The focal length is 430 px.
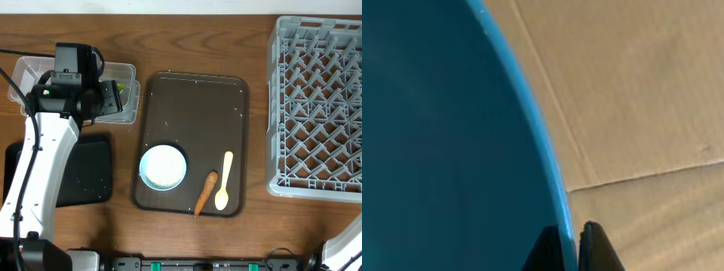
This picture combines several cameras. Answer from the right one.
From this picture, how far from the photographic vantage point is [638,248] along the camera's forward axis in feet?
1.193

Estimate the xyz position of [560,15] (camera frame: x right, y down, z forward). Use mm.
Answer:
(13, -86, 303)

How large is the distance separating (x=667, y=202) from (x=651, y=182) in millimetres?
20

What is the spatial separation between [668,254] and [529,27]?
8.33 inches

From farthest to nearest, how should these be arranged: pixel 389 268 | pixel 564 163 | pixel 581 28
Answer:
pixel 564 163 > pixel 581 28 > pixel 389 268

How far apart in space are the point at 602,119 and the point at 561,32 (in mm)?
72

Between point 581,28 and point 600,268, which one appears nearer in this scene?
point 600,268

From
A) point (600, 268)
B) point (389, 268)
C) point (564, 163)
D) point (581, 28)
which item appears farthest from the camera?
point (564, 163)

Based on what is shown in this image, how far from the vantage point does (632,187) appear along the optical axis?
34.1 cm

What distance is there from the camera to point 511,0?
31.3cm

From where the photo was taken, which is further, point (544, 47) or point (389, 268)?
point (544, 47)

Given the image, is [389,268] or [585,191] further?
[585,191]

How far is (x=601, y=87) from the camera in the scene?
1.032 feet

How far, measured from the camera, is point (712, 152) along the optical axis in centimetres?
30.3

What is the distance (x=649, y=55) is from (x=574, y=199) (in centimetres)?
14.0

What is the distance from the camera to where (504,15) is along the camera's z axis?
320 mm

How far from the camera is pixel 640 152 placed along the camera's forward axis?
32.5cm

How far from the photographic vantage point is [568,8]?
29.8cm

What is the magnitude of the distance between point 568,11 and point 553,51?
0.106 ft

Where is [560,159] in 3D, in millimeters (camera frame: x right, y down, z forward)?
(15, 19, 357)

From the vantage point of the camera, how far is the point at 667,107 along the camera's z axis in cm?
30.2

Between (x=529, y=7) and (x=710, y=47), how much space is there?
0.129 metres

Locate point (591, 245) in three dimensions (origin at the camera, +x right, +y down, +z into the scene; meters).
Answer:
(0.009, 0.021, 0.083)
